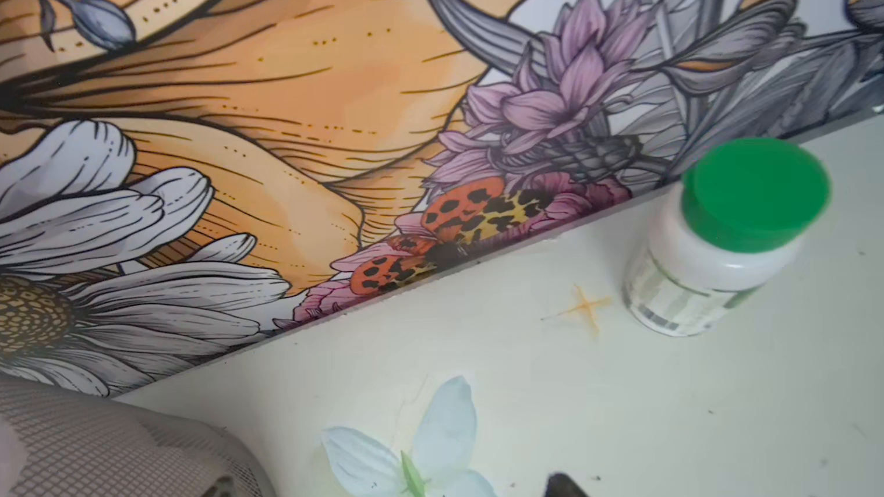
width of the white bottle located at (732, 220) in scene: 5 cm
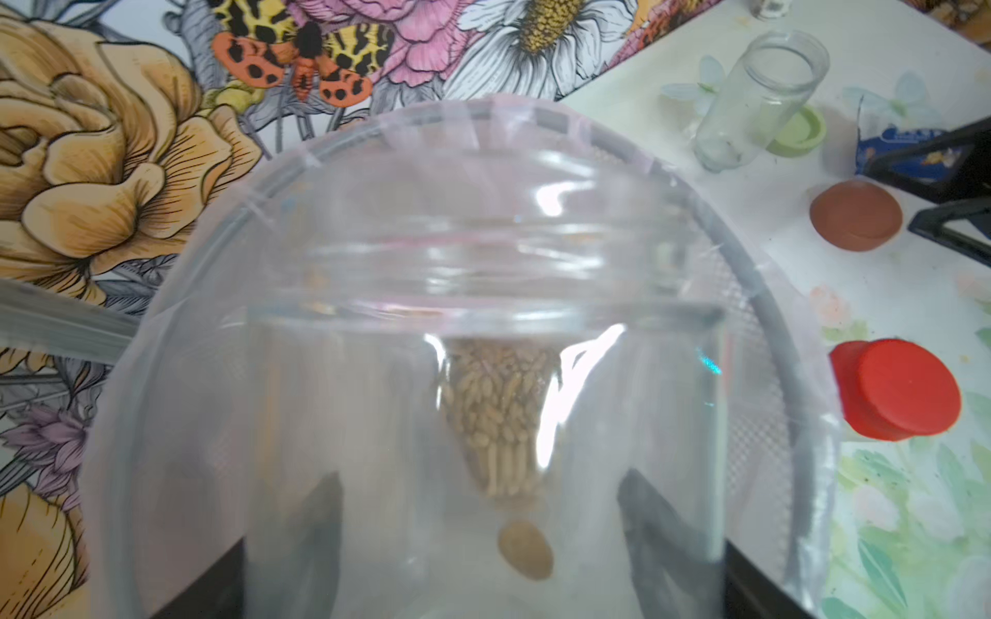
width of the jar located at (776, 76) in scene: 8 cm
